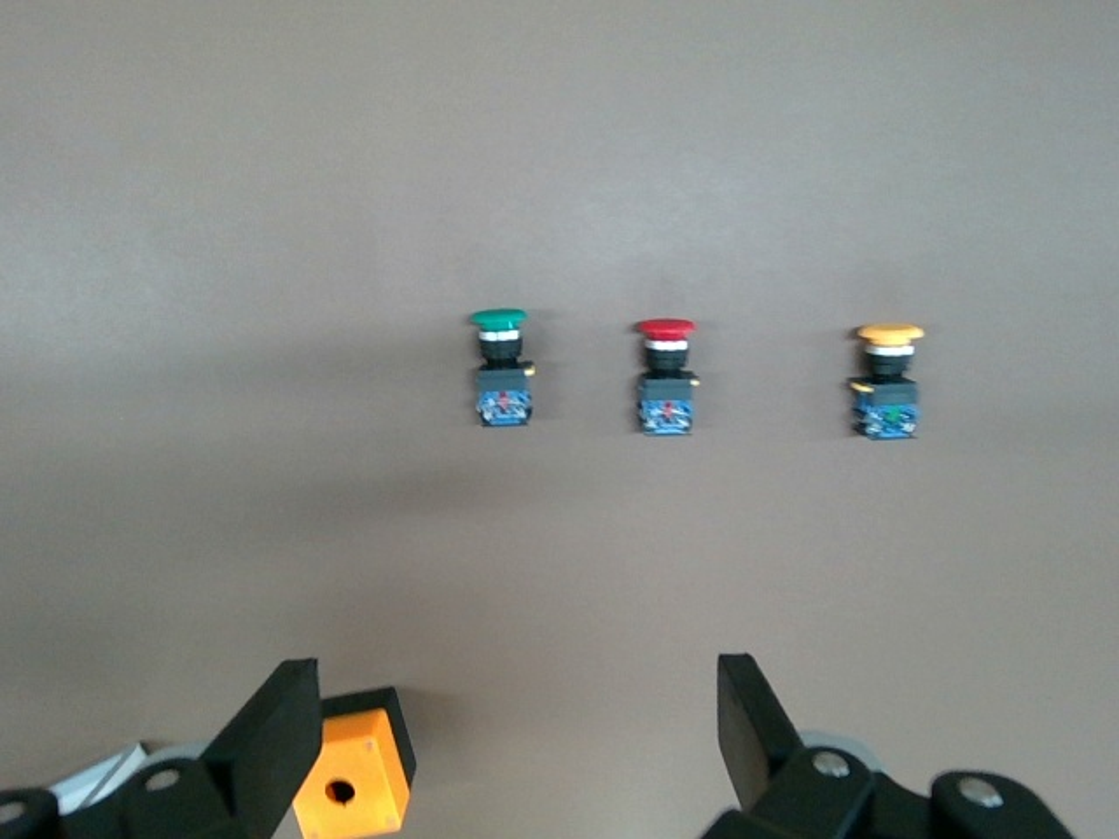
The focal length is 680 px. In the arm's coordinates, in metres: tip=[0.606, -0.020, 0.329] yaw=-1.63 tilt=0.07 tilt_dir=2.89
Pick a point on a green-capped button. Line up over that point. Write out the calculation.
Green-capped button: at (492, 318)
Spot straight below the gripper: (549, 421)
Offset right in the image: about -0.036 m
Offset up in the image: about 0.075 m
Image right, in the arm's axes = (cos(yaw), sin(yaw)) = (cos(-1.63), sin(-1.63)) = (-0.059, -0.998)
Image up, in the arm's axes = (-sin(yaw), cos(yaw)) = (0.998, -0.059)
Move = offset right * image right + offset up * image up = -0.036 * (-0.059, -0.998) + 0.075 * (0.998, -0.059) = (0.077, 0.032) m
Target = tip + move = (0.606, -0.020) + (0.077, 0.032) = (0.683, 0.012) m
Distance to move = sqrt(0.077^2 + 0.032^2) = 0.083 m
Lined up to begin with (within 0.02 m)? 0.083 >= 0.02, so no
